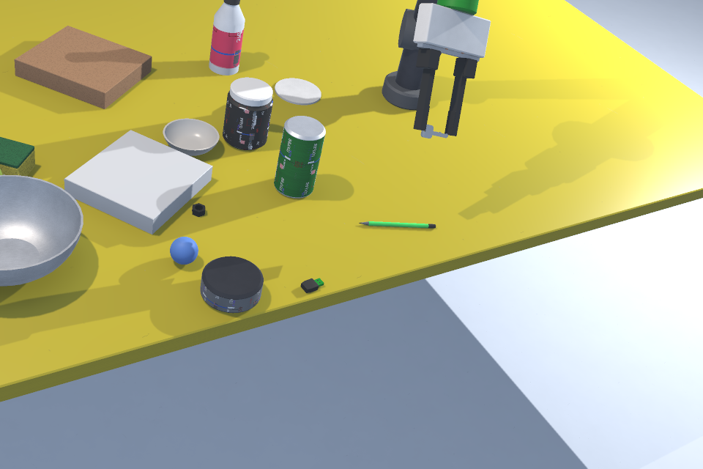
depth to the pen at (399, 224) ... 4.5 ft.
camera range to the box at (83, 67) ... 4.9 ft.
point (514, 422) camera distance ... 6.5 ft.
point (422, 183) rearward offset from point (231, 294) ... 1.2 ft.
